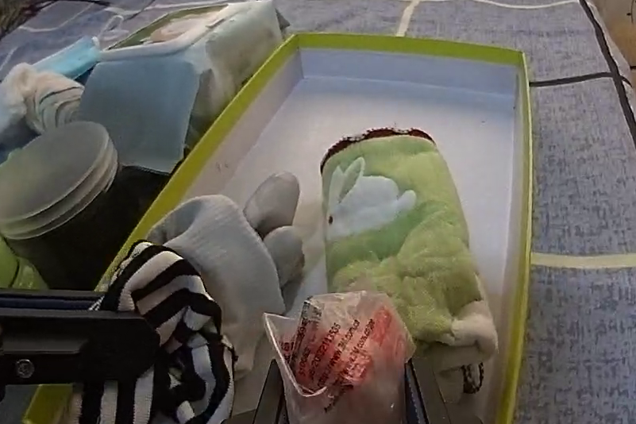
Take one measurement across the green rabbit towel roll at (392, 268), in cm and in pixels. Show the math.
Actual size ≈ 5.1 cm
Edges: (329, 286), (469, 248)
Size in pixels = √((469 - 329)² + (286 - 248)²) = 145 px
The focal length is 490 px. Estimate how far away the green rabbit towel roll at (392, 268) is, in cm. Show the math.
Distance = focal length × actual size / size in pixels = 490 × 5.1 / 145 = 17.2 cm
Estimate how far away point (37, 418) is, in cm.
14.2
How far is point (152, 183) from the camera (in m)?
0.228
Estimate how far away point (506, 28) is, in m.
0.359
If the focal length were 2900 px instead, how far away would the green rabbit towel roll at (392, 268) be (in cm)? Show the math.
Distance = focal length × actual size / size in pixels = 2900 × 5.1 / 145 = 102.0 cm
